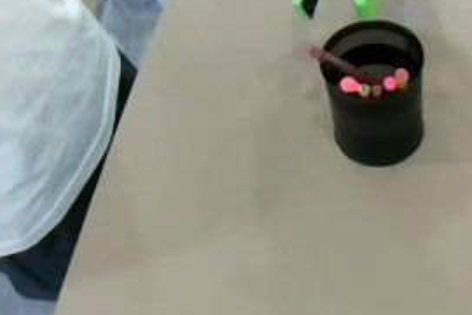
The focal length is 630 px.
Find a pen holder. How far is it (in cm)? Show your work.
Position in the image: (378, 130)
Edges: (373, 21), (373, 165)
Size in the image = 165 − 21 = 144 px
Real size ≈ 12.4 cm
Distance from the camera = focal length × real size ÷ size in the image = 630 × 12.4 ÷ 144 = 54.2 cm
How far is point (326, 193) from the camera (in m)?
0.553
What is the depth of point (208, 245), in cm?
55.8
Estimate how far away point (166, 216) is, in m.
0.581
